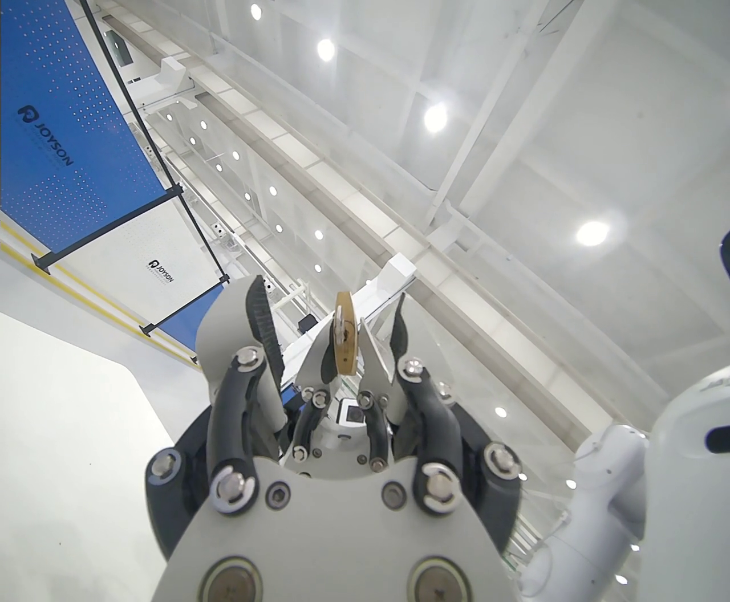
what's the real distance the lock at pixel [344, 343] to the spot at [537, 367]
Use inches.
213.6 in.
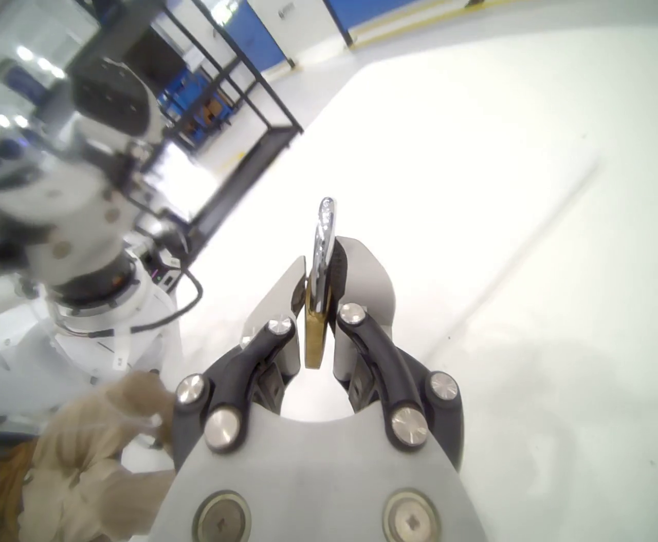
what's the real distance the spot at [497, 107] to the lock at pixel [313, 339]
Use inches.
11.0 in.
